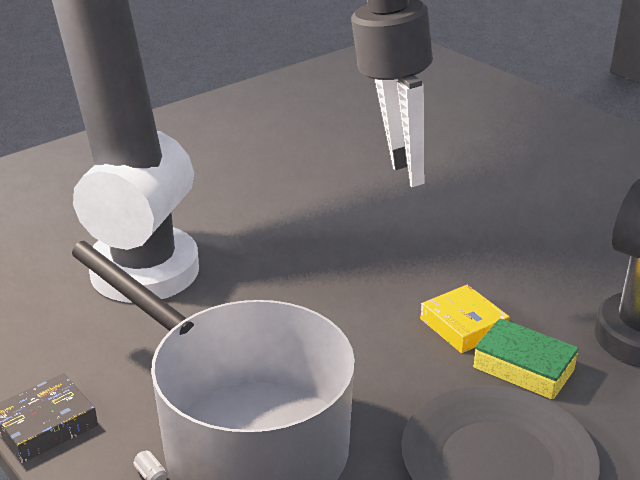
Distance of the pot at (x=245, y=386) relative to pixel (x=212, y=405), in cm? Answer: Going straight from pixel (x=212, y=405) to the pot at (x=245, y=386) covers 4.6cm.
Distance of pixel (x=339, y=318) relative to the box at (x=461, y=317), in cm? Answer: Going straight from the box at (x=461, y=317) to pixel (x=339, y=318) covers 15.1cm.
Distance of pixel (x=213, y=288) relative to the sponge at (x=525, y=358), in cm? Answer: Going straight from the sponge at (x=525, y=358) to pixel (x=213, y=288) covers 41.2cm.
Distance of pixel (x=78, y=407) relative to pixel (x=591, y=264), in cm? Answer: Going straight from pixel (x=591, y=264) to pixel (x=78, y=407) covers 69.6cm.
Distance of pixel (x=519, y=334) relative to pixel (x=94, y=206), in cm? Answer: Going straight from pixel (x=94, y=206) to pixel (x=519, y=334) covers 52.9cm.
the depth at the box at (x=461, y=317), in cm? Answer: Looking through the camera, the box at (x=461, y=317) is about 116.0cm away.
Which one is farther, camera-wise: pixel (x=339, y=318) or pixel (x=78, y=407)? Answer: Looking at pixel (x=339, y=318) and pixel (x=78, y=407), the one further back is pixel (x=339, y=318).
